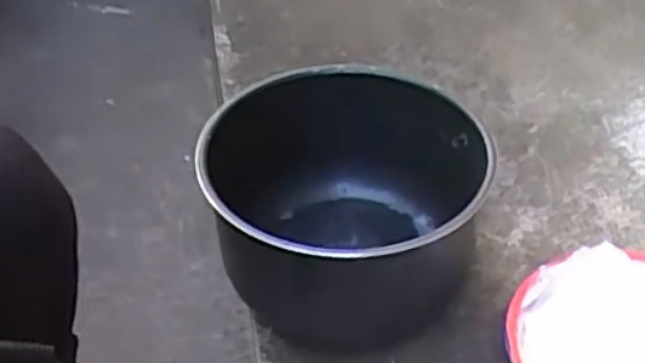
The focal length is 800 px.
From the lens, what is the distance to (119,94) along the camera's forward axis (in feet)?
3.908

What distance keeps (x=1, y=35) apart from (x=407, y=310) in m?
0.863

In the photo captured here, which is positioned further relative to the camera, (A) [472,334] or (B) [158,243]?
(B) [158,243]

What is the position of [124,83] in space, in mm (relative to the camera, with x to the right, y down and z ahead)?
(-294, -146, 1200)

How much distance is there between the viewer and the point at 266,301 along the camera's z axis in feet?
2.105

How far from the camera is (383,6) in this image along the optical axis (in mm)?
1124

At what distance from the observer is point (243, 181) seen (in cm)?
76.9

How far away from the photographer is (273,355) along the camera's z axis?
2.149 feet

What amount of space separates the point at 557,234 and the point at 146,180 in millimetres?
529

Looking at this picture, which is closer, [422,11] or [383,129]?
[383,129]

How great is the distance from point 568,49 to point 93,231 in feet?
2.140

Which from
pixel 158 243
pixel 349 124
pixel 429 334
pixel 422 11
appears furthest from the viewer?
pixel 422 11

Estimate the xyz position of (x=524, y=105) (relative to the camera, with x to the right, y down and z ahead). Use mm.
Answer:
(241, -91, 948)

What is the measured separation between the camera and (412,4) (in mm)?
1148

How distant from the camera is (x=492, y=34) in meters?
1.114

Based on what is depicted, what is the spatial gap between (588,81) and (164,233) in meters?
0.553

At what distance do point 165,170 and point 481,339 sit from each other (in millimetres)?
526

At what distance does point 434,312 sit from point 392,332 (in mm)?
44

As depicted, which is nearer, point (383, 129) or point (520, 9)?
point (383, 129)

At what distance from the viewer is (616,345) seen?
0.568m

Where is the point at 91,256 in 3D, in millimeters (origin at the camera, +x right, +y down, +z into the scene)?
(-269, 88, 940)

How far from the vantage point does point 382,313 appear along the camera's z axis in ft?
2.183

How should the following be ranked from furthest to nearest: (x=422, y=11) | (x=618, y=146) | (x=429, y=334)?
1. (x=422, y=11)
2. (x=618, y=146)
3. (x=429, y=334)
